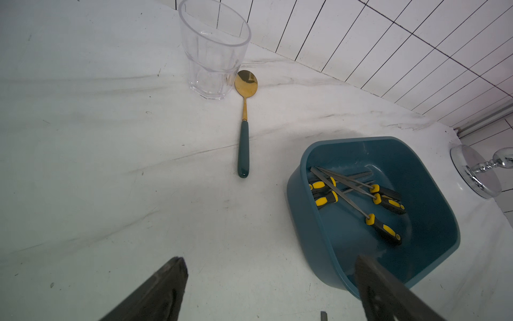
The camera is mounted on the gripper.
is the spoon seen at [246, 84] on the gripper's right side
Yes or no?
No

how far forward must the claw go to be level with the spoon
No need to be exact. Reply in plain English.
Approximately 0.25 m.

fingers to the teal handle how far
No need to be exact. Reply in plain English.
The gap is 0.15 m.

Report the spoon's offset above or below the gripper's aim line in the end effector's frame. No need to be exact. Reply in plain English.
Target offset 0.06 m up.

